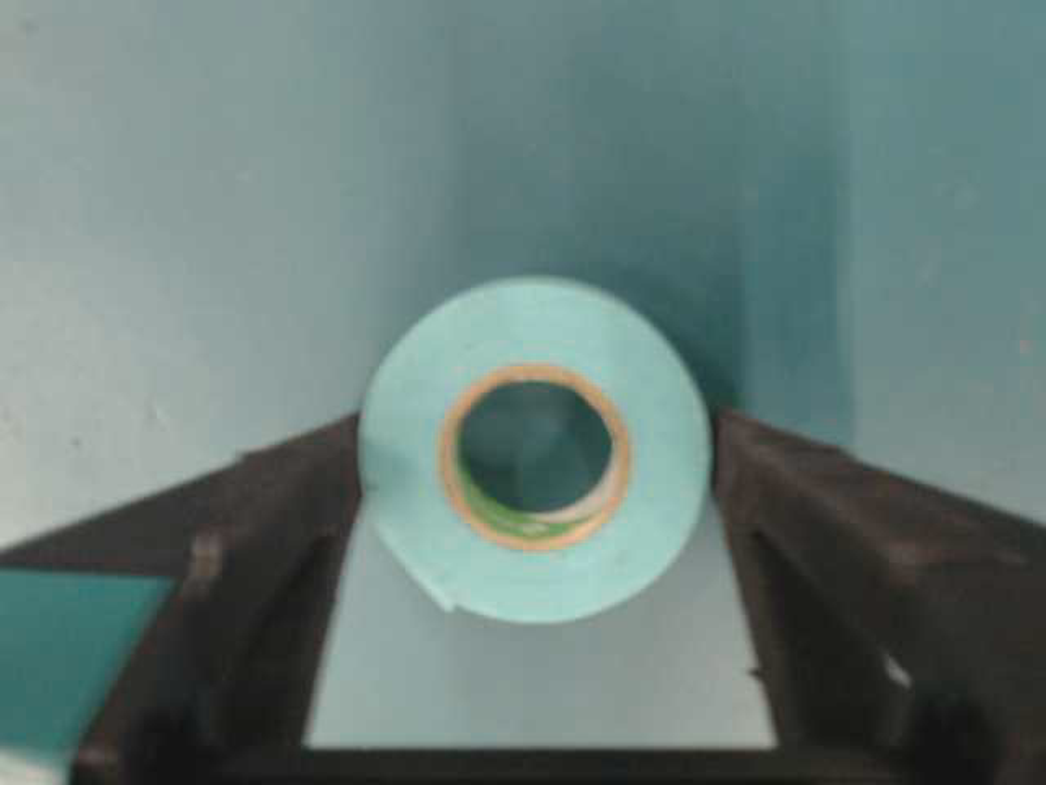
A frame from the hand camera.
The teal tape near (520, 322) — how wide is it in reality?
a) 80 millimetres
b) 52 millimetres
Answer: b
Tell me the distance between the camera and the teal tape near (520, 322).
a) 154 millimetres
b) 220 millimetres
c) 313 millimetres
d) 109 millimetres
Answer: a
